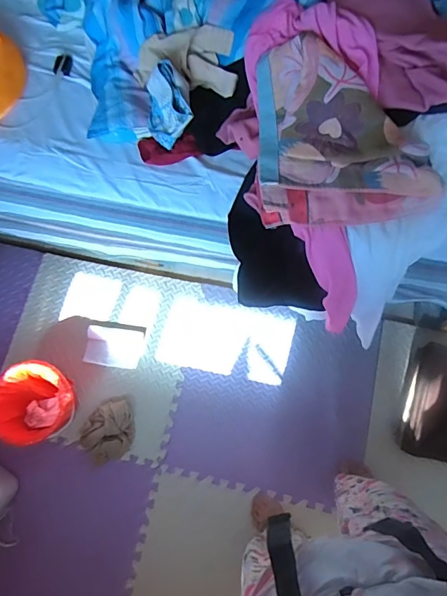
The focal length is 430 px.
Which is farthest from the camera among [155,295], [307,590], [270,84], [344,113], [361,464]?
[155,295]

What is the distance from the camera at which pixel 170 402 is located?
1.30 metres

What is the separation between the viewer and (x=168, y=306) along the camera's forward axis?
4.522 feet

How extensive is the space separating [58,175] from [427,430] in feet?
3.73

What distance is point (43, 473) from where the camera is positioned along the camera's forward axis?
1278 millimetres

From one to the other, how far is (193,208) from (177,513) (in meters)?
0.84

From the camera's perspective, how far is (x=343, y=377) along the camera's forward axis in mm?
1276

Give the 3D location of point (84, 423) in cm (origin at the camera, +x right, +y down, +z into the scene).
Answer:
(-41.0, 37.1, 127.4)

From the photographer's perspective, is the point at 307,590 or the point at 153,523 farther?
the point at 153,523

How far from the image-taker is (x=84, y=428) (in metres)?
1.27

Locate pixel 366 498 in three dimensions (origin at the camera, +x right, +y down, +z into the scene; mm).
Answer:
(273, 383, 824)

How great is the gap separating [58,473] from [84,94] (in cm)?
106.0

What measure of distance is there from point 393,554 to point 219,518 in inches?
32.89

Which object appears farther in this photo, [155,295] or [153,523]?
[155,295]

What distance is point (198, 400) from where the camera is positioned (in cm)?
130.3

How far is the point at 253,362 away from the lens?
4.334ft

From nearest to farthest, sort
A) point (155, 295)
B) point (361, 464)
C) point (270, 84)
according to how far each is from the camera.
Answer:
1. point (270, 84)
2. point (361, 464)
3. point (155, 295)

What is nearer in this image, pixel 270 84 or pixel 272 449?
pixel 270 84

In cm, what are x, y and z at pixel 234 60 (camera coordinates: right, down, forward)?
(2.3, -52.6, 95.8)

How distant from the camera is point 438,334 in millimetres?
1261

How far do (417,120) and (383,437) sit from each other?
0.82 metres

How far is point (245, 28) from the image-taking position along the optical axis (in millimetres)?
949

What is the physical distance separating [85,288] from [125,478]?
617 mm
